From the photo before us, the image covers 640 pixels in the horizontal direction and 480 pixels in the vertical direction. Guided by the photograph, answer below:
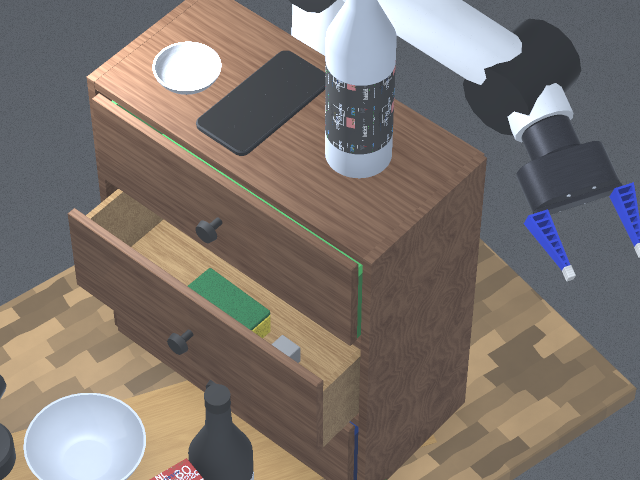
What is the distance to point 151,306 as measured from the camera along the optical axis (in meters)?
2.65

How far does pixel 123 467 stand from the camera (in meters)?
2.77

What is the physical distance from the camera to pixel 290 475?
2776mm

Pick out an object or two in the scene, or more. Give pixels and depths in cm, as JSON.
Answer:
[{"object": "phone", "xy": [262, 103], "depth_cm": 252.8}]

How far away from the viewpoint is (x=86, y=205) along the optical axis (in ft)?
12.71

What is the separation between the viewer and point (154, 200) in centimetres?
261.2

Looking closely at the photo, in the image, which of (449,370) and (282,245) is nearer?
(282,245)

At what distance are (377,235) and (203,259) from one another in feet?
1.41

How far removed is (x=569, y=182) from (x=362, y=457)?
0.42 meters

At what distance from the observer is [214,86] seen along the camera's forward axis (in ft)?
8.39

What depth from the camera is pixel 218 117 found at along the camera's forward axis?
251.3 centimetres

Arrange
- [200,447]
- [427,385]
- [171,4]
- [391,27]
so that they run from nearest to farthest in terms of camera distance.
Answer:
[391,27], [200,447], [427,385], [171,4]

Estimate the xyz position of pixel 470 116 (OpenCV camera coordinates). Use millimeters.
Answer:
(276, -226, 4014)

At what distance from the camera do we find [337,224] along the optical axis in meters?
2.42

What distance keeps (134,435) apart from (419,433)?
1.187ft

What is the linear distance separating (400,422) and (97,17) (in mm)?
1693

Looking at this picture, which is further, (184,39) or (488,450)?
(488,450)

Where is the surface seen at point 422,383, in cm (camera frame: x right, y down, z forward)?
(12.6, 17.6, 269.4)
